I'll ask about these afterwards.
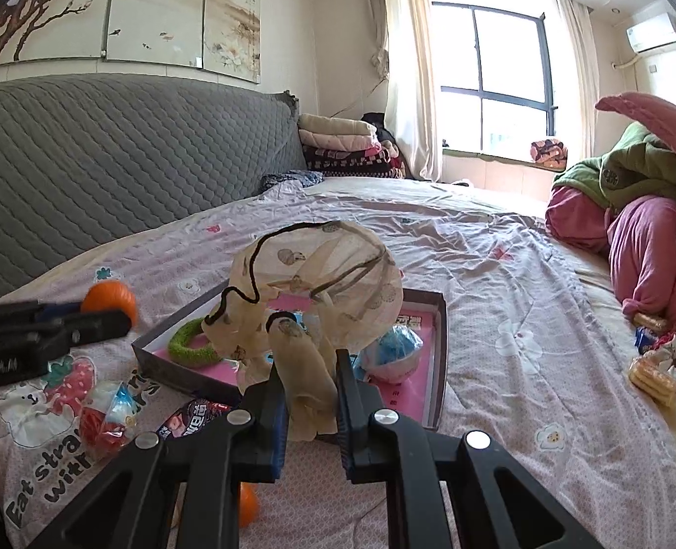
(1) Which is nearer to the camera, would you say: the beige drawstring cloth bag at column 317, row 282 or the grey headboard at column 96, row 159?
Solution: beige drawstring cloth bag
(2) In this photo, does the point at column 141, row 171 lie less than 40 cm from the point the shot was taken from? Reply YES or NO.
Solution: NO.
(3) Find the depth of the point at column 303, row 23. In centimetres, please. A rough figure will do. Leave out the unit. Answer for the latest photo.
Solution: 212
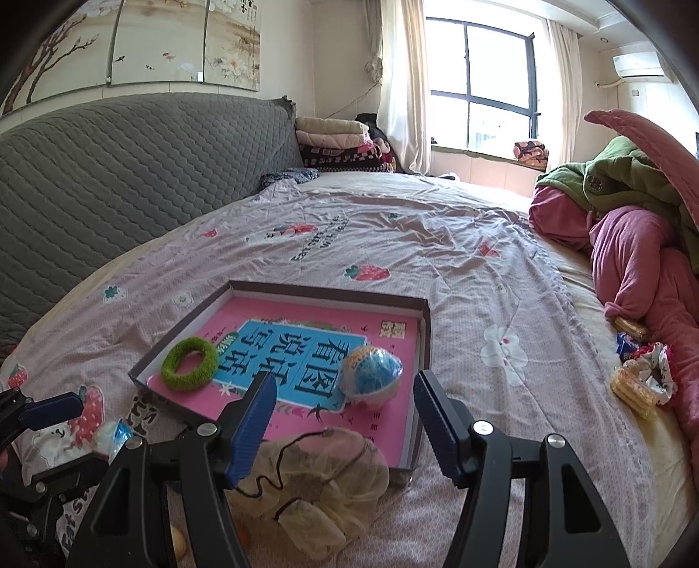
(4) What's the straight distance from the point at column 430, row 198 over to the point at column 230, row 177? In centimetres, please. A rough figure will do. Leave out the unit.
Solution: 90
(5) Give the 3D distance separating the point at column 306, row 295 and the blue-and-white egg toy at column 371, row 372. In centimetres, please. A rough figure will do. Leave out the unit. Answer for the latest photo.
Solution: 20
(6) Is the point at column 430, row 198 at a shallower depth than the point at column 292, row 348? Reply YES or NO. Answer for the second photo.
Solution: NO.
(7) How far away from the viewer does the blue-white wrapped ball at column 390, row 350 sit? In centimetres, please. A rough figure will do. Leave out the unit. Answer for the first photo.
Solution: 23
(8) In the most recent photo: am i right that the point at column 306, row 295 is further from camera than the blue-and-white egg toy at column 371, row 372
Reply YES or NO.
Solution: YES.
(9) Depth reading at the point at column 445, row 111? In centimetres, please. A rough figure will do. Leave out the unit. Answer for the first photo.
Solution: 295
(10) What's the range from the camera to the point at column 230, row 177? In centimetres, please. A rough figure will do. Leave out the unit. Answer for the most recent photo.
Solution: 106
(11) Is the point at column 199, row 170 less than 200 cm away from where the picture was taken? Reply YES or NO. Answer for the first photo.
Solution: YES.
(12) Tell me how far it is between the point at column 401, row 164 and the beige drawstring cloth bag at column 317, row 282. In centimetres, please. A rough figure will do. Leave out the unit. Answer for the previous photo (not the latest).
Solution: 253
